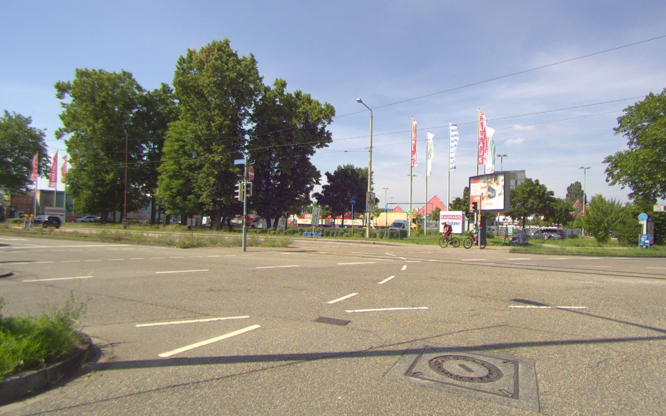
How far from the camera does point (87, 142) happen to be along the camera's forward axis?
177ft

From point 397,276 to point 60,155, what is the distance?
74646 mm

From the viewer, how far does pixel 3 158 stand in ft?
224

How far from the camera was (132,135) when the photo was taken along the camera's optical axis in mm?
53006

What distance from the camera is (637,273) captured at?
1175cm

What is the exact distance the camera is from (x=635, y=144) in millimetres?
30661

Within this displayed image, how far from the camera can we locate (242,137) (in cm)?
4320

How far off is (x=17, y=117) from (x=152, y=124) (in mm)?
40394

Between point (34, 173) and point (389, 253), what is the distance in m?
72.6

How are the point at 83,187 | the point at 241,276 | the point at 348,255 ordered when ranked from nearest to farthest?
the point at 241,276
the point at 348,255
the point at 83,187

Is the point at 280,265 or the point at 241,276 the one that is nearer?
the point at 241,276

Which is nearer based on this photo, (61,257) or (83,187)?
(61,257)

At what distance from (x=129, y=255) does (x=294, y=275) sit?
8236mm

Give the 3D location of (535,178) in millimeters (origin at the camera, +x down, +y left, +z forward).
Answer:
(-3314, -23658, 43613)

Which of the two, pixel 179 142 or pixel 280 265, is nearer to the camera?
pixel 280 265

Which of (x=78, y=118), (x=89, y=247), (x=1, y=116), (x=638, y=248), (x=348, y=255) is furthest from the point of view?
(x=1, y=116)

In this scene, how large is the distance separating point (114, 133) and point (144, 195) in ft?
35.3

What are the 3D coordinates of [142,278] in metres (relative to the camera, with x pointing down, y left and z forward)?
(1.65, 4.66, 9.04)

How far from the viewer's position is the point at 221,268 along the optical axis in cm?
1074

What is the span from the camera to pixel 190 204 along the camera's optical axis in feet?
141

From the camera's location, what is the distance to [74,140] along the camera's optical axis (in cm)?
5103

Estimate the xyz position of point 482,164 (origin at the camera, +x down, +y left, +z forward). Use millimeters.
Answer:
(-4521, -16267, 40490)

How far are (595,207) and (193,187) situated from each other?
43872 millimetres
